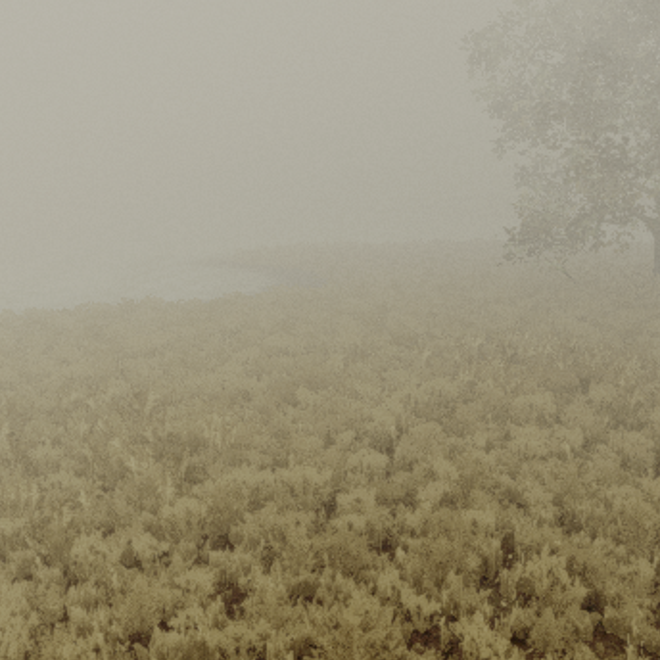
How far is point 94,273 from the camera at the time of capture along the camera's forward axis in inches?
1313

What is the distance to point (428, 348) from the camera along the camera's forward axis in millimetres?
15123

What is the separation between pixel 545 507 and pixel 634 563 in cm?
151

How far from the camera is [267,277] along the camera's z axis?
31010 millimetres

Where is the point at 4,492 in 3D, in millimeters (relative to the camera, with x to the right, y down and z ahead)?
(-4044, 2014, 7109)

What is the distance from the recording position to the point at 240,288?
2747 cm

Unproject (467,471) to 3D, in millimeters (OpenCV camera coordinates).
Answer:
(1813, 1928, 8586)

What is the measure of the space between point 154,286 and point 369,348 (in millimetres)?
16188

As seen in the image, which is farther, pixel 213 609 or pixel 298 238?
pixel 298 238

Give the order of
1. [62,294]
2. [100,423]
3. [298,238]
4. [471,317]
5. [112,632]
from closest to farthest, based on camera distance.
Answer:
[112,632] → [100,423] → [471,317] → [62,294] → [298,238]

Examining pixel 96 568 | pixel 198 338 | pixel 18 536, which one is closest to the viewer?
pixel 96 568

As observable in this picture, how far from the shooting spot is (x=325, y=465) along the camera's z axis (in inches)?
357

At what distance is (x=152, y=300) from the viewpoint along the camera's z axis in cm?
2092

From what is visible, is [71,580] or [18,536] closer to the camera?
[71,580]

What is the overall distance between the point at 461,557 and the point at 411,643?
1060 mm

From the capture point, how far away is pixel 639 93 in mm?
21771

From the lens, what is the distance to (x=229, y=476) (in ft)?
26.7

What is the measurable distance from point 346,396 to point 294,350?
154 inches

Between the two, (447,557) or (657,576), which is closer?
(447,557)

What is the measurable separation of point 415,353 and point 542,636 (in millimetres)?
9195

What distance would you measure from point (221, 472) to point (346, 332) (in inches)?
339
